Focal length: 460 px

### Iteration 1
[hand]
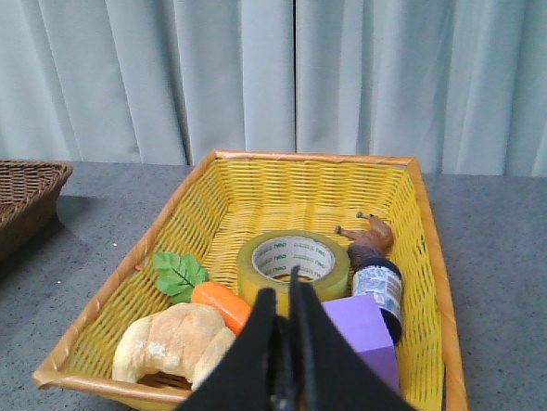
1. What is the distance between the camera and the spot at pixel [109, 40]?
Roughly 722 millimetres from the viewpoint.

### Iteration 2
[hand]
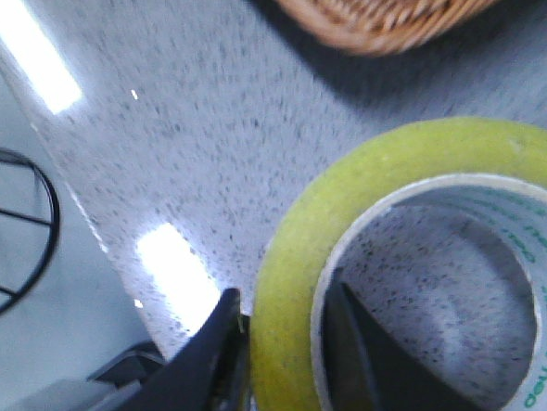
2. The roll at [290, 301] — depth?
Somewhere near 109 millimetres.
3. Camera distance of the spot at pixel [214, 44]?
The depth is 256 millimetres.
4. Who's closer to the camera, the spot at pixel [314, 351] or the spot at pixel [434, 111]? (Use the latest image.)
The spot at pixel [314, 351] is closer to the camera.
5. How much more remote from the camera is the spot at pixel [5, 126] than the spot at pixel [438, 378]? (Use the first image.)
The gap is 518 millimetres.

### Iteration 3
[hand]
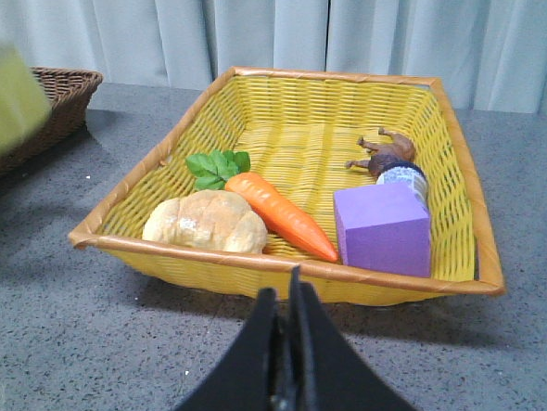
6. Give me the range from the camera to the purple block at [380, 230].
Somewhere near 324 millimetres.
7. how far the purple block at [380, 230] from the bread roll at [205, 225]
It comes to 133 millimetres.
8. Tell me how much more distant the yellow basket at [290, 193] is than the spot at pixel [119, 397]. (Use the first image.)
Something like 320 millimetres.
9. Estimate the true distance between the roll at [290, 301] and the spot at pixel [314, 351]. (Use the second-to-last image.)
It's about 12 millimetres.
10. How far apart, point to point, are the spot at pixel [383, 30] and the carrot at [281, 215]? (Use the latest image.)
I get 429 millimetres.
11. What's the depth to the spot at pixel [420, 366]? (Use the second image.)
About 78 millimetres from the camera.
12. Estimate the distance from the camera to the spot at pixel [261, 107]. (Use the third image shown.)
Approximately 626 millimetres.
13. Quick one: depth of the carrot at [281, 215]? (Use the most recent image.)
Roughly 398 millimetres.
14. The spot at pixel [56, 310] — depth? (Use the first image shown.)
Close to 478 millimetres.
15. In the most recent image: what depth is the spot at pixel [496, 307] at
Roughly 358 millimetres.
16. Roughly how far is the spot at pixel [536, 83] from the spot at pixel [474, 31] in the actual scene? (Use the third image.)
I get 125 millimetres.
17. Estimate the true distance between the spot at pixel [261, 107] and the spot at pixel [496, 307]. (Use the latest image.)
Roughly 392 millimetres in a straight line.
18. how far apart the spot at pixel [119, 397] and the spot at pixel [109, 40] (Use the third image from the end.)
Straight line: 586 millimetres.
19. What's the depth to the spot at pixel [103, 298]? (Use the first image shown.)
398 millimetres, roughly.
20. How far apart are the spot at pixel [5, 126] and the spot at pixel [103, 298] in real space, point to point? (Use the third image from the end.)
Approximately 607 millimetres.
